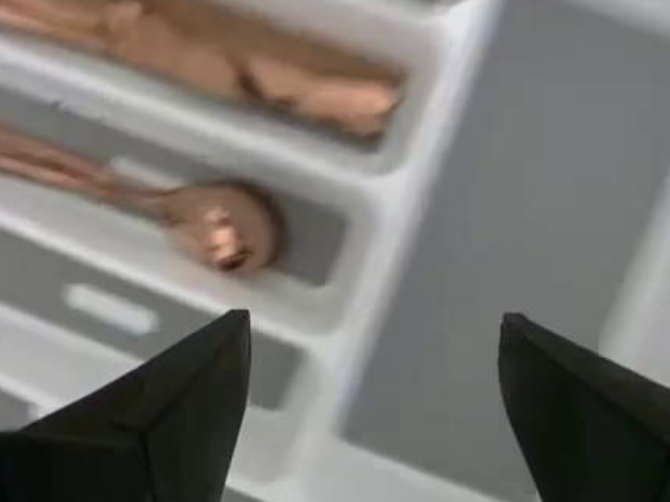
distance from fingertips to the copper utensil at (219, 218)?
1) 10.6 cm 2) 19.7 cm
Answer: 1
